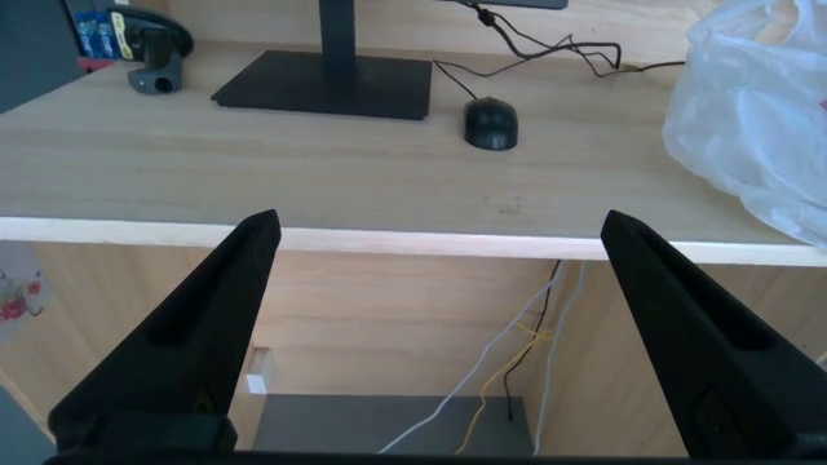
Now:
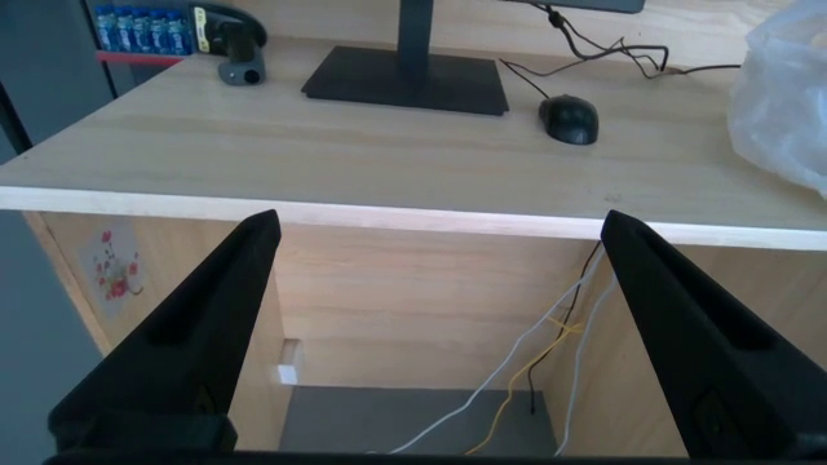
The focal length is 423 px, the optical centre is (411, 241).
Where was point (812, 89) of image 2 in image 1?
[734, 89]
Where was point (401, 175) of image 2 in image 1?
[280, 191]
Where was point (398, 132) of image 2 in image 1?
[301, 142]
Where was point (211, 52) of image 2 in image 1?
[133, 58]
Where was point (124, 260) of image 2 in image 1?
[21, 280]
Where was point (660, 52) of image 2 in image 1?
[612, 49]
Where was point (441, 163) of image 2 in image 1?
[332, 176]
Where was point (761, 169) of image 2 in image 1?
[692, 174]
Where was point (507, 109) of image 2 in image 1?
[427, 113]
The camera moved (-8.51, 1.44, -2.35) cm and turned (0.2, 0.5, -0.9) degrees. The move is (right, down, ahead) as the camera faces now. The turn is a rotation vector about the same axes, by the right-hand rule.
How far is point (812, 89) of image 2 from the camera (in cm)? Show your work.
Match in image 1: (734, 89)
Lens distortion: small
Without the rotation = (734, 89) rotated by (-0.2, -0.5, 0.9) degrees = (730, 97)
Parallax in x = 730 − 812 = -82 px
Pixels from centre = 730 − 411 = 319 px
Depth = (focal length × move right − pixels from centre × move ahead) ÷ parallax = (423 × (-8.51) − 319 × (-2.35)) ÷ (-82) = (-3599.73 − (-749.65)) ÷ (-82) = -2850.08 ÷ (-82) = 34.8 cm
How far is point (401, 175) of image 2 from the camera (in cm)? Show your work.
Match in image 1: (280, 191)
Lens distortion: small
Without the rotation = (280, 191) rotated by (-0.2, -0.5, 0.9) degrees = (277, 190)
Parallax in x = 277 − 401 = -124 px
Pixels from centre = 277 − 411 = -134 px
Depth = (focal length × move right − pixels from centre × move ahead) ÷ parallax = (423 × (-8.51) − (-134) × (-2.35)) ÷ (-124) = (-3599.73 − 314.9) ÷ (-124) = -3914.63 ÷ (-124) = 31.6 cm
